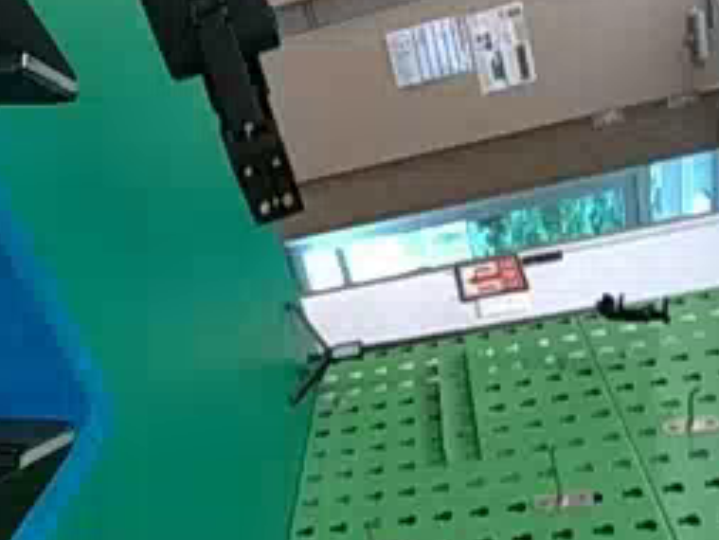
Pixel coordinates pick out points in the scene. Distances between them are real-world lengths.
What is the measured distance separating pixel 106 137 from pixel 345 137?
1.895 m

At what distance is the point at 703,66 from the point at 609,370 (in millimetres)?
1781

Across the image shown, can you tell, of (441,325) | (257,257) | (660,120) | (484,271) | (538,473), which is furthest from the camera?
(660,120)

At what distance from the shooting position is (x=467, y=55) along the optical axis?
7.686ft

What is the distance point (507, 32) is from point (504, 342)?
1.564m

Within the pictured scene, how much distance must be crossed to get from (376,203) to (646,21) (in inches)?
48.18

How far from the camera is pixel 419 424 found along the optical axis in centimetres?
102.1

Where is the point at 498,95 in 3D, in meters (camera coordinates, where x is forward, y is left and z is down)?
(2.386, -0.539, -0.680)

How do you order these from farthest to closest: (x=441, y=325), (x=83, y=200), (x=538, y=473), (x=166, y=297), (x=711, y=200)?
(x=711, y=200), (x=441, y=325), (x=538, y=473), (x=166, y=297), (x=83, y=200)

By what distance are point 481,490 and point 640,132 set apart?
1986 millimetres

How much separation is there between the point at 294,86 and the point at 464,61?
67.6 centimetres

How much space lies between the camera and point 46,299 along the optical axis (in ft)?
1.124

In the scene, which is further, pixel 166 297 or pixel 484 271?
pixel 484 271

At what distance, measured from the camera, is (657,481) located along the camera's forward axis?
2.666 feet

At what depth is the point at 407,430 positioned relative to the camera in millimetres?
1014

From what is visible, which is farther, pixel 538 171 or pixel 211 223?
pixel 538 171

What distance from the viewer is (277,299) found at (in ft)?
3.617

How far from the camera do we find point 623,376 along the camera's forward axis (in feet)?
3.254

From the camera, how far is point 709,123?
2.369 m

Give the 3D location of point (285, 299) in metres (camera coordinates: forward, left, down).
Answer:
(1.151, 0.139, 0.056)

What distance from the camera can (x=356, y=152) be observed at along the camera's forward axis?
253.1cm

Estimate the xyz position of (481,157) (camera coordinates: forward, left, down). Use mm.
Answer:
(2516, -497, -459)

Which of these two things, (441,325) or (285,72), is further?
(285,72)
